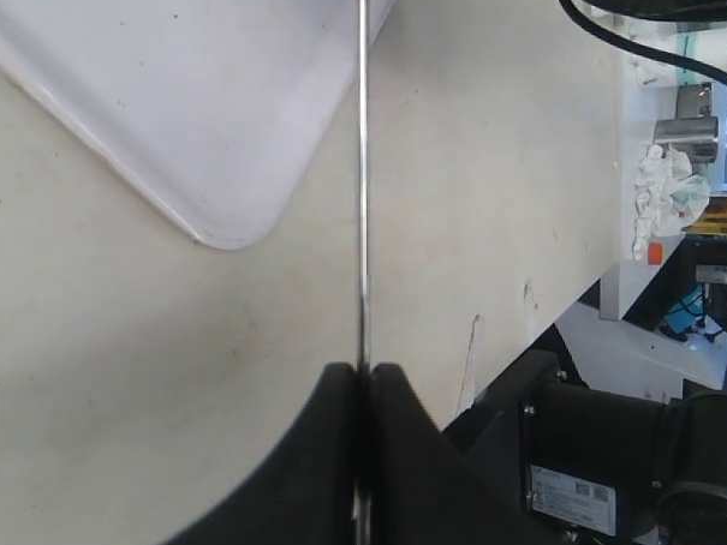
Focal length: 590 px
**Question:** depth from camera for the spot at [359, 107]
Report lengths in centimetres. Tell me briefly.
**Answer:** The depth is 29.3 centimetres.

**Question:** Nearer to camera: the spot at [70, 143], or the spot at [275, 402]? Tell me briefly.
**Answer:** That's the spot at [70, 143].

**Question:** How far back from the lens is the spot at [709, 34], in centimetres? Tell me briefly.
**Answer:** The spot at [709, 34] sits about 71.2 centimetres away.

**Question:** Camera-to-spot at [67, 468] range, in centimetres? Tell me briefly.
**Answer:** 18.2 centimetres, roughly.

